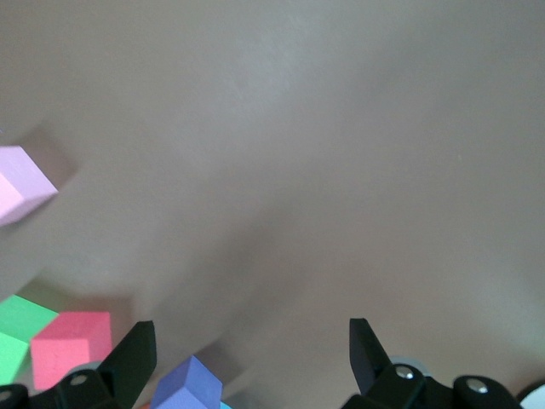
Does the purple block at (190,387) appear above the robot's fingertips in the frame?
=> No.
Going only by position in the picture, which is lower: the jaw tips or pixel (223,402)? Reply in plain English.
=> In the picture, pixel (223,402) appears lower than the jaw tips.
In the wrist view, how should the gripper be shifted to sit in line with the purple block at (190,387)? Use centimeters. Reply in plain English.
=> Approximately 8.6 cm left and 17.7 cm down.
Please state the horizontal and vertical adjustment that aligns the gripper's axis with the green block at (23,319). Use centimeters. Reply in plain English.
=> The alignment correction needed for the green block at (23,319) in the tool frame is 27.8 cm left and 9.6 cm down.
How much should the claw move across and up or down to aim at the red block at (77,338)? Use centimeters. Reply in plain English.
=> Needs 20.5 cm left and 10.9 cm down to point at the red block at (77,338).
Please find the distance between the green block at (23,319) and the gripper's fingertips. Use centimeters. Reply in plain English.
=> Something like 36.0 cm.
